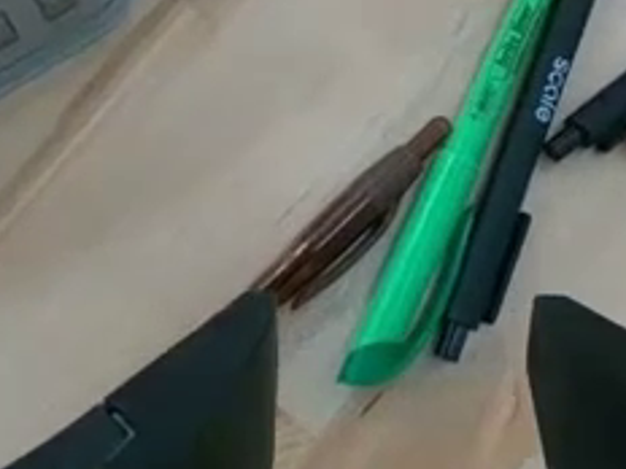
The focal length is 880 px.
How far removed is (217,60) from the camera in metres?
0.231

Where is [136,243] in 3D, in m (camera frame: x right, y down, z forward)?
(-0.045, 0.002, 0.225)

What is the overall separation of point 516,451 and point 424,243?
5.7 centimetres

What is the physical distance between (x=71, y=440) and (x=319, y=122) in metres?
0.169

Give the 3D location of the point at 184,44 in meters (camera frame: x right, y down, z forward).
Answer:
(-0.034, -0.051, 0.232)

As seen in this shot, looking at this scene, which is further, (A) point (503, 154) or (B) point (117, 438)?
(A) point (503, 154)

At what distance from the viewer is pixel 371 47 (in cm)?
23.4

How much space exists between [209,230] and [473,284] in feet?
0.225

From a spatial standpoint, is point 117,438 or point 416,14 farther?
point 416,14

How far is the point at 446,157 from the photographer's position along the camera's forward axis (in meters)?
0.224

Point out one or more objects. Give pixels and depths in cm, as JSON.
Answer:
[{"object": "green marker", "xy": [473, 146], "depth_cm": 22.4}]

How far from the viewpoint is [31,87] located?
0.229 meters

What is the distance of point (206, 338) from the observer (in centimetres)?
9.2

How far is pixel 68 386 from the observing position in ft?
0.724

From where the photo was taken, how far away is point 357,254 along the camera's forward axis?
22.6 centimetres

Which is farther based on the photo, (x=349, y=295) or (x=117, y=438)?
(x=349, y=295)

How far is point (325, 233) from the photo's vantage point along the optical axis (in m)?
0.225

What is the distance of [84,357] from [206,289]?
0.034 metres
